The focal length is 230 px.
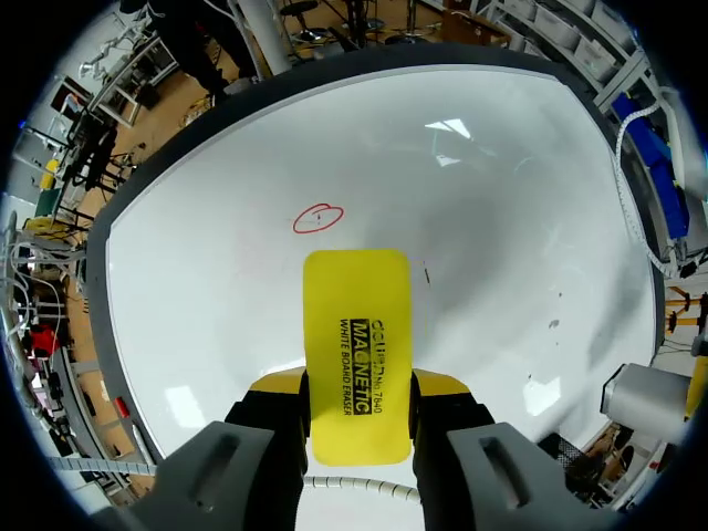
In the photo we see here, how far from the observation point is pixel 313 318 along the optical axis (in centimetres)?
9.3

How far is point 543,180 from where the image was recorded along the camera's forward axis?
0.586ft

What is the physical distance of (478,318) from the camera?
173mm

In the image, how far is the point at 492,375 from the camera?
16.6 centimetres

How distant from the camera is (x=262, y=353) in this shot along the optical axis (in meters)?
0.18

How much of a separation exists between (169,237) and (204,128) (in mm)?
156

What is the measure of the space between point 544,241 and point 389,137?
18.1cm

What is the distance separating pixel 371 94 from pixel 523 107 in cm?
20.1

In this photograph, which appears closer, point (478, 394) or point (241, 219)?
point (478, 394)

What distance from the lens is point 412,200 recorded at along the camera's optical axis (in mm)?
186

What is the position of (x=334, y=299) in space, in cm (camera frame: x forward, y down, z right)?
(9.4, 1.2, -1.0)

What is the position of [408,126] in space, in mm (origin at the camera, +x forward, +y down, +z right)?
(193, -141, 48)

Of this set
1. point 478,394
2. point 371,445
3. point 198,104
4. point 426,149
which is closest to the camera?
point 371,445

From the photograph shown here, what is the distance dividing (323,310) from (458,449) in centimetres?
7.1

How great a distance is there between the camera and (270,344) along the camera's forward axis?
0.600ft

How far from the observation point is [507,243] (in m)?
0.18

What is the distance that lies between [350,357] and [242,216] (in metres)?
0.17

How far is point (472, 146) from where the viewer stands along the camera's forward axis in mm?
187

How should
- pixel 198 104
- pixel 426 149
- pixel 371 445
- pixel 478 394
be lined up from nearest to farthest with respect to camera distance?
pixel 371 445, pixel 478 394, pixel 426 149, pixel 198 104

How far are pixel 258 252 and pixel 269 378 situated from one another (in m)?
0.14

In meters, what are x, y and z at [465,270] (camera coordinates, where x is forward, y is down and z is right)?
(0.177, 0.000, 0.086)

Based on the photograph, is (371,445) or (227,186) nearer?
(371,445)
